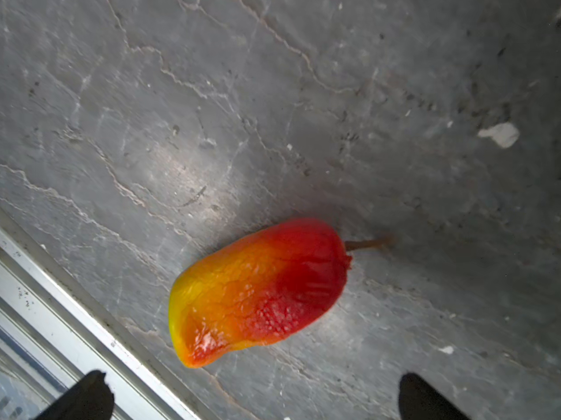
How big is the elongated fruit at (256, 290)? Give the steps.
Physical span ≈ 7.7 cm
Edges: (169, 325), (347, 254)
Span in the image = √((347 − 169)² + (325 − 254)²) = 192 px
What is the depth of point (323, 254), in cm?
10.7
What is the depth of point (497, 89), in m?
0.105
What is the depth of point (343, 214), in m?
0.129
